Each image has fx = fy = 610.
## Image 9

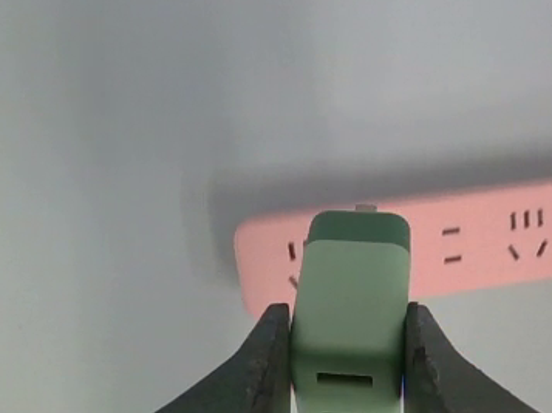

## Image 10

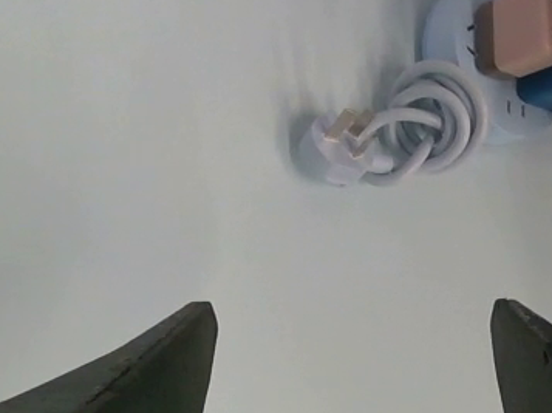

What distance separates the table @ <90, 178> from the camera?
0.273 metres
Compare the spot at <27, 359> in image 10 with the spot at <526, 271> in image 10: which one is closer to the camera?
the spot at <27, 359> in image 10
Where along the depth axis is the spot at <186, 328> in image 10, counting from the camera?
0.129 metres
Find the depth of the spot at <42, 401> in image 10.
0.091 metres
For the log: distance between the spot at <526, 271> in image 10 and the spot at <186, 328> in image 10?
0.318 metres
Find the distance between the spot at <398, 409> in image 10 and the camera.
0.334 metres
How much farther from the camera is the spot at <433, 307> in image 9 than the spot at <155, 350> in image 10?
0.175 metres
